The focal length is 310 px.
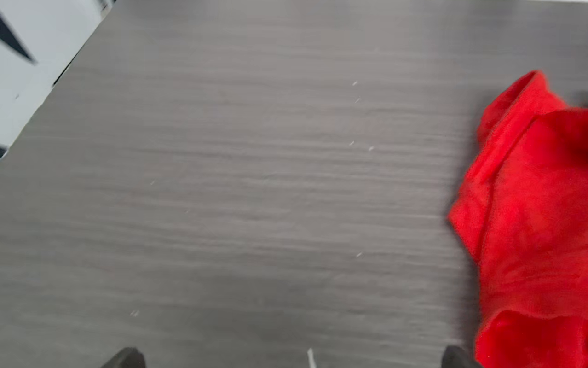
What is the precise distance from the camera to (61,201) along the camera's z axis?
0.216 meters

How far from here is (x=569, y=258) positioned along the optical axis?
151 millimetres

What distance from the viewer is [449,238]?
0.201 m

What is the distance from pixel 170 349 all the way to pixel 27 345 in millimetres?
79

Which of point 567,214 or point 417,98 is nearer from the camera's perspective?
point 567,214

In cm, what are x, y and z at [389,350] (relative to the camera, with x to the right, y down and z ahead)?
(5.1, 8.3, 16.3)

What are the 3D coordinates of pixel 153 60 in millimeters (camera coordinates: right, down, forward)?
(-143, -117, 313)

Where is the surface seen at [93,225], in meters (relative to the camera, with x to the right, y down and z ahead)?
(-0.136, 0.026, 0.205)

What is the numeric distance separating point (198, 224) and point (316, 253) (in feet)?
0.265

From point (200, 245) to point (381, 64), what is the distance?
0.765ft

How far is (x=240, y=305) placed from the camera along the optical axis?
0.175 meters

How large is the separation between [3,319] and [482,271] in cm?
27.6

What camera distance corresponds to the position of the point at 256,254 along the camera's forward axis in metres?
0.194

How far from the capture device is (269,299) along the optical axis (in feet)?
0.582

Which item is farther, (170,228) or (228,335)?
(170,228)

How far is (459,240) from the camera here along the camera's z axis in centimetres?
20.0

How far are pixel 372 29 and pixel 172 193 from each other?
0.870 ft

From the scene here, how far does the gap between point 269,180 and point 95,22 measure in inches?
15.53

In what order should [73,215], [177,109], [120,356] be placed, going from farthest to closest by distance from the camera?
[177,109]
[73,215]
[120,356]

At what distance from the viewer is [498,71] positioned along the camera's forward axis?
0.981ft

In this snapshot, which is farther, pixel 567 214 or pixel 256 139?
pixel 256 139

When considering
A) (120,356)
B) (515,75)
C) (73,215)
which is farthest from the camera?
(515,75)

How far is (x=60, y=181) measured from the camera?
226mm
